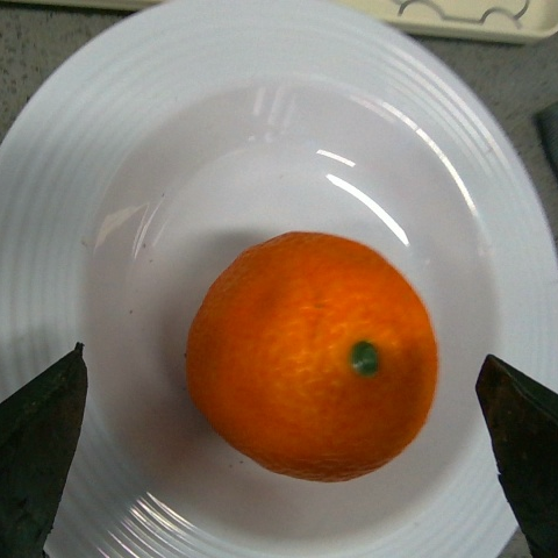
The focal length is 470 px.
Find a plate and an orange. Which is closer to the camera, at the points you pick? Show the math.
Plate: pixel (209, 128), depth ≈ 16.3 cm
Orange: pixel (310, 351), depth ≈ 10.9 cm
Depths: 10.9 < 16.3
Answer: orange
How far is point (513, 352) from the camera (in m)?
0.179
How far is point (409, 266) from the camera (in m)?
0.192
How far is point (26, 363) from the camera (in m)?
0.122
